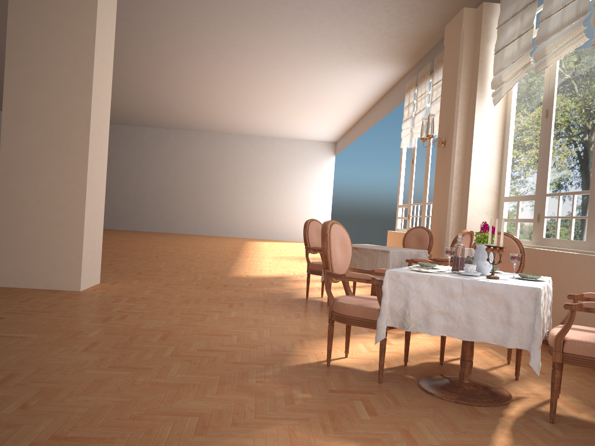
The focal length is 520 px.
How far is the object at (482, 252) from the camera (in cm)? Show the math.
Opposite edges: (484, 221), (482, 274)
Physical size ~ 30.4 cm
Apparent size = sqrt((484 - 482)**2 + (274 - 221)**2) = 53 px
Depth = focal length * physical size / apparent size = 520 * 30.4 / 53 = 298.3 cm
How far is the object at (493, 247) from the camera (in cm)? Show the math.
Opposite edges: (497, 219), (491, 279)
Physical size ~ 31.8 cm
Apparent size = sqrt((497 - 491)**2 + (279 - 219)**2) = 60 px
Depth = focal length * physical size / apparent size = 520 * 31.8 / 60 = 275.6 cm
